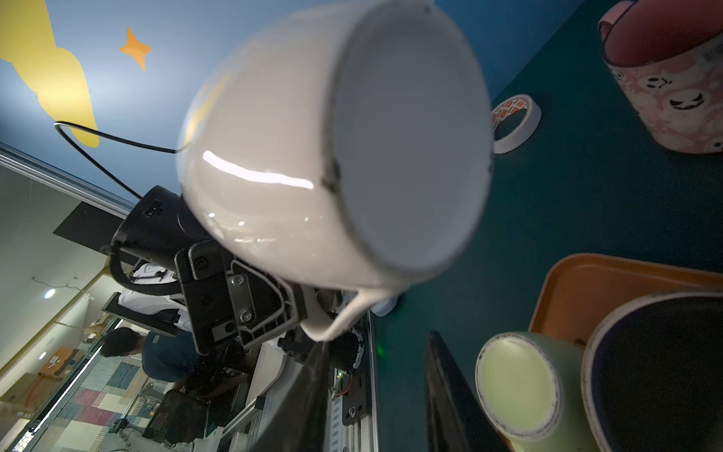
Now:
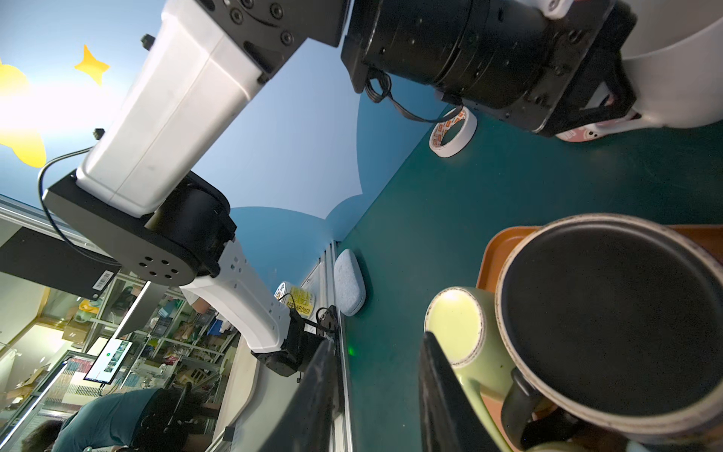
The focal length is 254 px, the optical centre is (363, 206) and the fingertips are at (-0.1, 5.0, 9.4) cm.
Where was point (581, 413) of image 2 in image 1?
out of view
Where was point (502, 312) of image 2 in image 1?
[593, 395]
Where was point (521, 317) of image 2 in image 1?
[623, 410]
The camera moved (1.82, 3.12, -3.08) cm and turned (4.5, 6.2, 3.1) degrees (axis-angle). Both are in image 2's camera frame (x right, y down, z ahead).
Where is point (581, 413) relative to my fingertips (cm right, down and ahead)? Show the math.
Same point in image 1: out of view, so can't triangulate
Estimated depth ≈ 12.1 cm
Right of the camera ≈ 10.3 cm
Down from the camera ≈ 9.3 cm
From the fingertips = (right, down, depth) − fingertips = (10.3, 9.3, 12.1) − (-0.1, 5.0, 9.4) = (10.4, 4.3, 2.7) cm
Is that point where the fingertips would close? no
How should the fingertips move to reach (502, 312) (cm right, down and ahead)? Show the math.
Same point in image 1: (593, 395)
Lens distortion: small
With the camera's turn undone = (593, 395) rotated by (-4.5, -6.2, -3.1) degrees = (568, 397)
Disparity in y = 397 − 312 = 85 px
Pixels from centre = 397 − 206 = 191 px
Depth = (focal length × move down − pixels from centre × move ahead) ÷ disparity = (254 × 3.12 − 191 × (-3.08)) ÷ 85 = (792.48 − (-588.28)) ÷ 85 = 1380.76 ÷ 85 = 16.2 cm
Right of the camera ≈ 8.8 cm
Down from the camera ≈ 6.3 cm
From the fingertips = (right, down, depth) − fingertips = (8.8, 6.3, 16.2) − (-0.1, 5.0, 9.4) = (8.9, 1.3, 6.8) cm
Is that point where the fingertips would close? no
